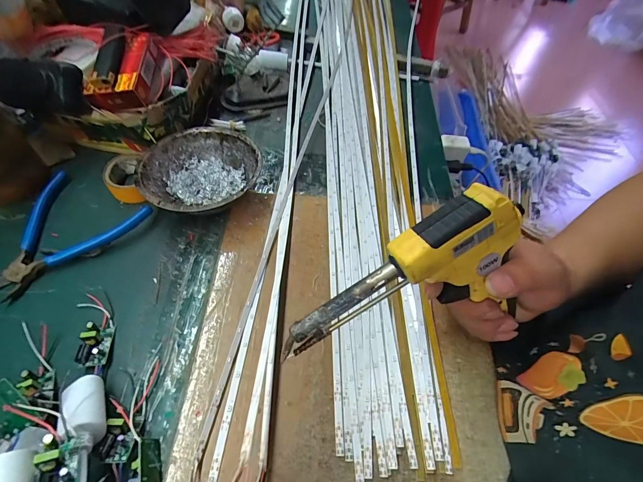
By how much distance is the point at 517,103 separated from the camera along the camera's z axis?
2178 mm

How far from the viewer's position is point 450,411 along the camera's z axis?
270mm

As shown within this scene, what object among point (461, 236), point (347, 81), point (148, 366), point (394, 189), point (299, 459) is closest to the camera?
point (461, 236)

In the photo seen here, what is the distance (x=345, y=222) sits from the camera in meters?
0.368

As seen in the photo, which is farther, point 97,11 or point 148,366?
point 97,11

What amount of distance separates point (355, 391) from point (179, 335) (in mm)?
159

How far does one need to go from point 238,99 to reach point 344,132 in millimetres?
153

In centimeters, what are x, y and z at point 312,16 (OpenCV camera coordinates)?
(-1.7, -39.6, 59.4)

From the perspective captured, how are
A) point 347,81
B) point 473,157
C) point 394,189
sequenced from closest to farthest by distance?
point 394,189
point 347,81
point 473,157

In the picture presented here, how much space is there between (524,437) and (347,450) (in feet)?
0.403

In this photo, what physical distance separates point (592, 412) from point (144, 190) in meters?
0.402

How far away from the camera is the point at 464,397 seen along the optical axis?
0.280 metres

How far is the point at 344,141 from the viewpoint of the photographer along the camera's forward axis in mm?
433

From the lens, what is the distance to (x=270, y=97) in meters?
0.470

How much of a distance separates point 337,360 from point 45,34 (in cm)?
49.0

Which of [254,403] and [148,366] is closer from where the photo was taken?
[254,403]

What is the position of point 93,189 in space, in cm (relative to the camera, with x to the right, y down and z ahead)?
(-25.6, -5.7, 37.9)

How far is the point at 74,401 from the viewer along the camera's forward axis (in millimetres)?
232

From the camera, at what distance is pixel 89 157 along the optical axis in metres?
0.410

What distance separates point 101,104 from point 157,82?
0.219 ft

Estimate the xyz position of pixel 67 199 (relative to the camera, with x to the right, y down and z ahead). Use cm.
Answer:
(-27.8, -4.6, 37.0)

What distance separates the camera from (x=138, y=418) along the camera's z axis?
25.9 cm

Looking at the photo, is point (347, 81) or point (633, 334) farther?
point (347, 81)
